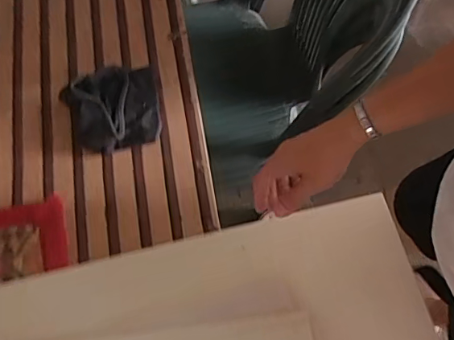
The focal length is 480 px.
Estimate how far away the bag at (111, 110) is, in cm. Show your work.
Endpoints: (61, 99), (159, 99)
Actual span ≈ 14.2 cm
Span in the image = 159 − 61 = 98 px
Distance = focal length × actual span ÷ span in the image = 480 × 14.2 ÷ 98 = 69.6 cm
